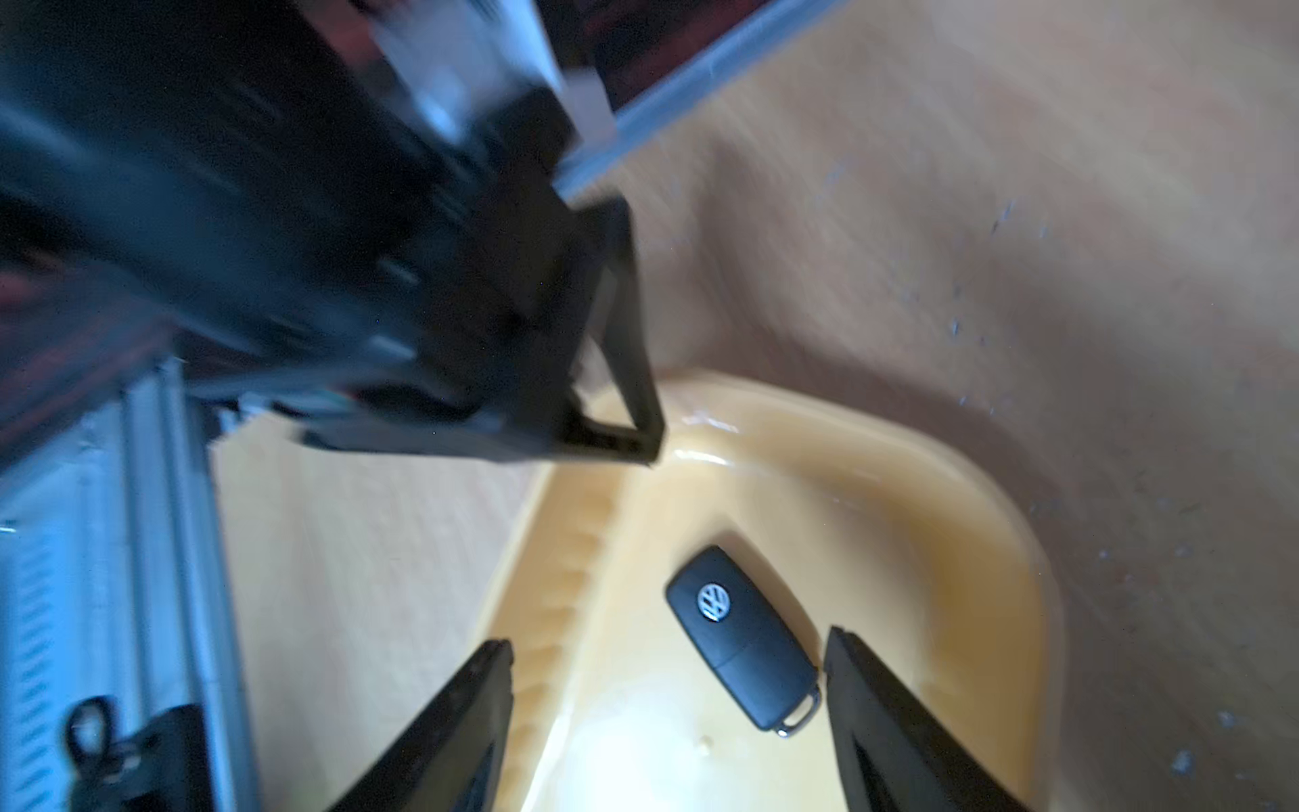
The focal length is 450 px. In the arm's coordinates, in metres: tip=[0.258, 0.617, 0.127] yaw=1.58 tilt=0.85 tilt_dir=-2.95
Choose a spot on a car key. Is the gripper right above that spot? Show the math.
Car key: pixel (744, 636)
Going straight down, the gripper lands at: (706, 629)
Offset right in the image ≈ 0.014 m
Offset up in the image ≈ -0.003 m
Image right, in the arm's axes = (cos(yaw), sin(yaw)) = (cos(1.58), sin(1.58)) = (-0.009, 1.000)
Image up, in the arm's axes = (-sin(yaw), cos(yaw)) = (-1.000, -0.009)
Move = offset right * image right + offset up * image up = 0.014 * (-0.009, 1.000) + (-0.003) * (-1.000, -0.009) = (0.003, 0.014) m
Target = tip + move = (0.258, 0.617) + (0.003, 0.014) = (0.261, 0.631) m
Distance to move = sqrt(0.003^2 + 0.014^2) = 0.014 m
Lined up (within 0.02 m)? 0.014 < 0.02, so yes
